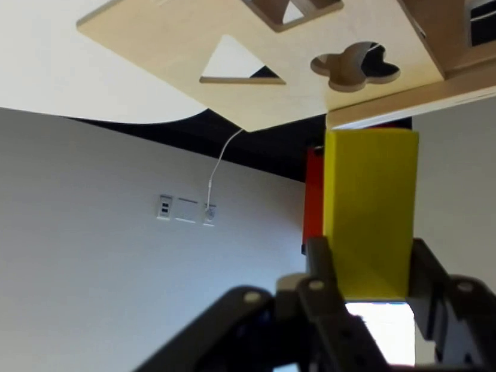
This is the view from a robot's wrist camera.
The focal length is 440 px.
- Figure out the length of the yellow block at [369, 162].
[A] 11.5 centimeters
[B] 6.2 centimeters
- B
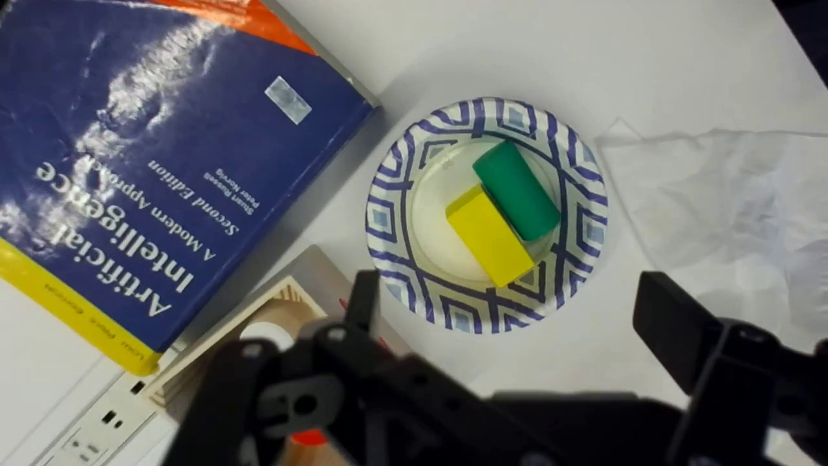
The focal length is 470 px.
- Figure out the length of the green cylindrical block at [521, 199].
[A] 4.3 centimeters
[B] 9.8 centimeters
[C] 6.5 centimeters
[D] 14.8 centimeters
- C
